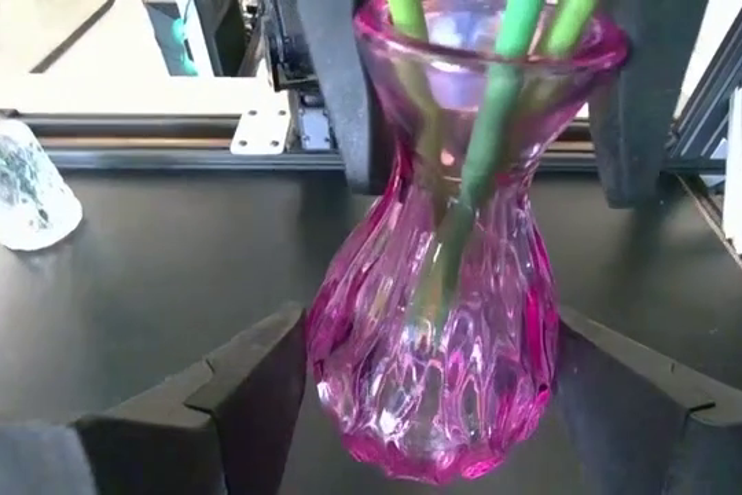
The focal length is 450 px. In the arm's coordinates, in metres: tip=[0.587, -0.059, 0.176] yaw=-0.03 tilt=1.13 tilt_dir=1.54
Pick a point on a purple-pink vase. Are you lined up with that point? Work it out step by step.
Purple-pink vase: pixel (434, 382)
Spot straight below the gripper: (428, 329)
Error right in the image ≈ 0.000 m
Error up in the image ≈ -0.021 m
Image right, in the arm's axes = (cos(yaw), sin(yaw)) = (cos(-0.03), sin(-0.03)) = (1.000, -0.030)
Image up, in the arm's axes = (-sin(yaw), cos(yaw)) = (0.030, 1.000)
Move = error right · image right + error up · image up = 0.000 · (1.000, -0.030) + (-0.021) · (0.030, 1.000) = (-0.001, -0.021) m
New position = tip + move = (0.587, -0.059) + (-0.001, -0.021) = (0.586, -0.080) m
Distance to move = √((-0.001)² + (-0.021)²) = 0.021 m
Lined up (within 0.02 m)? 0.021 ≥ 0.02, so no
